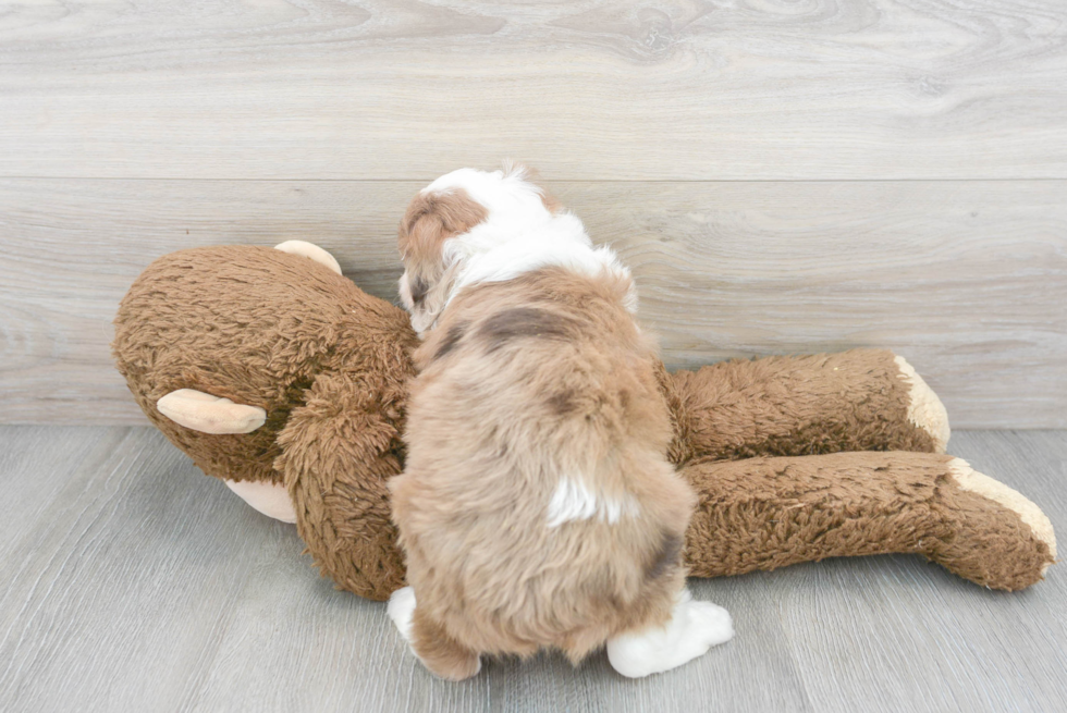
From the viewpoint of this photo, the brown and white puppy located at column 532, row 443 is 0.428 meters away.
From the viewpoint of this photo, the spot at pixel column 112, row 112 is 0.595 meters away.
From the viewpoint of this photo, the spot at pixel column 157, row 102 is 0.591 meters away.
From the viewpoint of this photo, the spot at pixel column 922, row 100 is 0.576 meters away.
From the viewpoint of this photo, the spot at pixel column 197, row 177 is 0.613 meters away.
